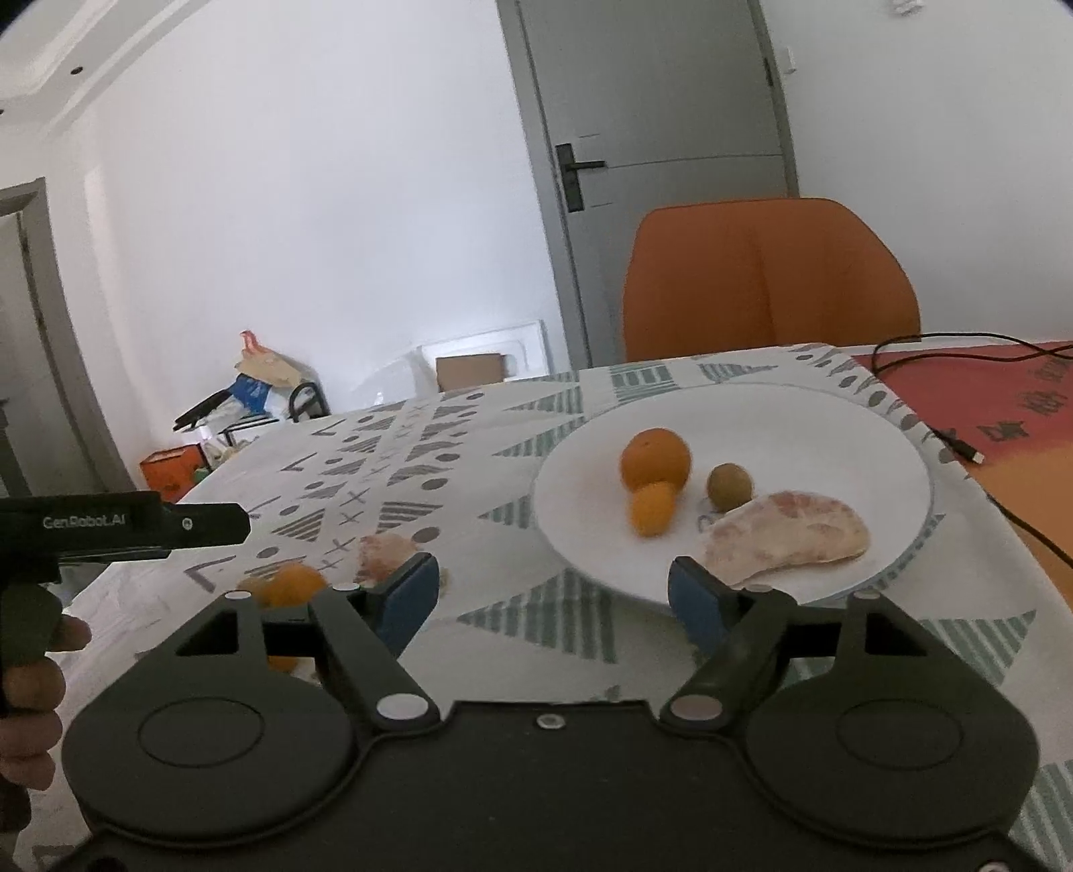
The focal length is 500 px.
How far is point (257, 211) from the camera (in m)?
1.563
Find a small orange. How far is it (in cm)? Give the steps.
Pixel: (652, 510)
Opposite edges: (646, 538), (657, 482)
Size in pixels = √((657 - 646)² + (538 - 482)²) = 57 px
Physical size ≈ 3.0 cm
Depth = focal length × physical size / size in pixels = 500 × 3.0 / 57 = 26.3 cm
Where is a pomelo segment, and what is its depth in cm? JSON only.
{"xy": [785, 533], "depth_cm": 21.0}
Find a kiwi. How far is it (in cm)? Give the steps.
Pixel: (729, 486)
Opposite edges: (708, 496), (750, 475)
Size in pixels = √((750 - 708)² + (496 - 475)²) = 47 px
Physical size ≈ 2.4 cm
Depth = focal length × physical size / size in pixels = 500 × 2.4 / 47 = 25.5 cm
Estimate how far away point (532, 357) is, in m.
1.724
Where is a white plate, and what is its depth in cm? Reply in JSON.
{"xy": [872, 429], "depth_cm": 24.2}
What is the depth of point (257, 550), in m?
0.316
